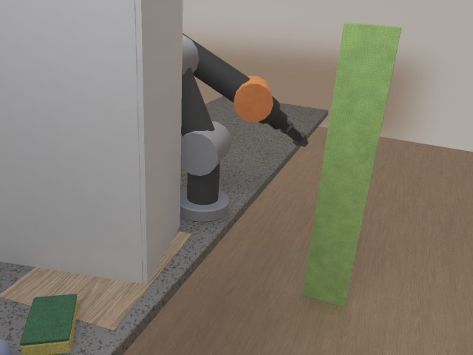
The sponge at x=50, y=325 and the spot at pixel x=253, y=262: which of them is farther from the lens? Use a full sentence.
Between the spot at pixel x=253, y=262 and the sponge at x=50, y=325, the one that lies farther from the camera is the spot at pixel x=253, y=262.
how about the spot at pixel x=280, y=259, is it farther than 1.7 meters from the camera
Yes.
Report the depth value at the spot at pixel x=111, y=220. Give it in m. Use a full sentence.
The spot at pixel x=111, y=220 sits 0.79 meters from the camera.
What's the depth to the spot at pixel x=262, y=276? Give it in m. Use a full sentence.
Looking through the camera, the spot at pixel x=262, y=276 is about 2.38 meters away.
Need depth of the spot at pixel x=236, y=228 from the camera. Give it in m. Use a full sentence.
The distance between the lens and the spot at pixel x=236, y=228 is 2.84 meters.
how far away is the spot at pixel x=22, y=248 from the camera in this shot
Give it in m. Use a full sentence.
The spot at pixel x=22, y=248 appears at a camera distance of 0.85 meters.
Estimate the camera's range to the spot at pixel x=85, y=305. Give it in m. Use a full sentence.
By my estimate, the spot at pixel x=85, y=305 is 0.77 meters from the camera.
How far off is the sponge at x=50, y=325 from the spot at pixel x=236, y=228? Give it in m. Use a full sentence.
Measured point to point, the spot at pixel x=236, y=228 and the sponge at x=50, y=325 are 2.18 meters apart.
